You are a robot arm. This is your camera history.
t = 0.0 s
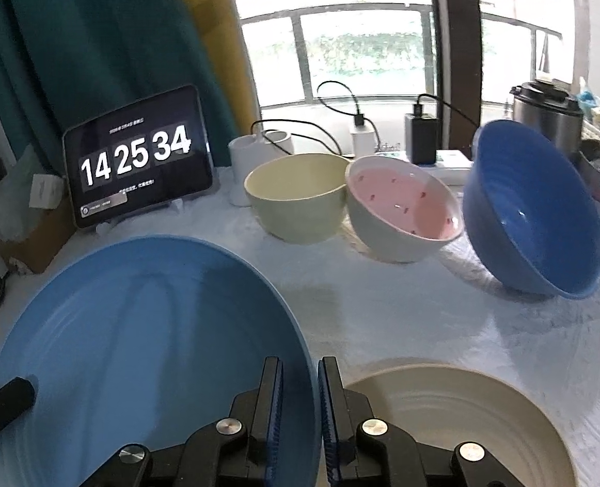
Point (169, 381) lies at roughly 0.158 m from the camera.
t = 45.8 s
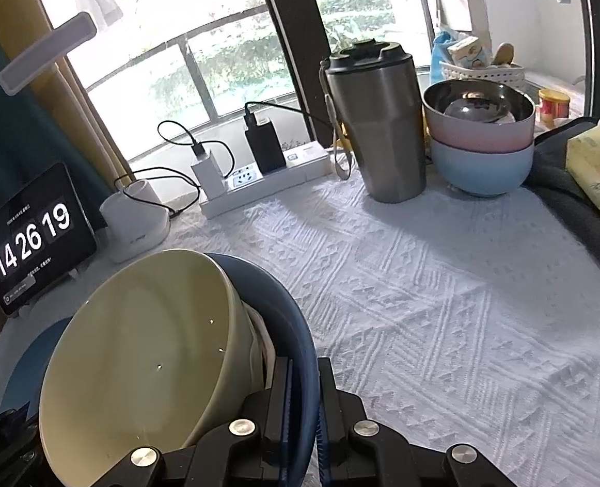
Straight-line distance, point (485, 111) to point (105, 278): 0.518 m.
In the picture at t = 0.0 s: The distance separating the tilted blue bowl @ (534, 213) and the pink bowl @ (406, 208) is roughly 0.142 m.
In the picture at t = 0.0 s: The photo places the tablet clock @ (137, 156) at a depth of 0.430 m.
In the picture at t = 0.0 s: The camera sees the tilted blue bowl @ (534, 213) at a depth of 0.257 m.
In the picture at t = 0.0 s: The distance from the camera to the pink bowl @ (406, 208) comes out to 0.330 m.
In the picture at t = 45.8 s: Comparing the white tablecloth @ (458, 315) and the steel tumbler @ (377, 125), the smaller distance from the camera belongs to the white tablecloth.
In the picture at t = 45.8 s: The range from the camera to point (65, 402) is 0.113 m.
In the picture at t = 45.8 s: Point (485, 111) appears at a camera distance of 0.276 m.
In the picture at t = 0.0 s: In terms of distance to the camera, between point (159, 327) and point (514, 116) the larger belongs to point (514, 116).
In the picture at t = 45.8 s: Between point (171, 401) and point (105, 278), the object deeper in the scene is point (105, 278).
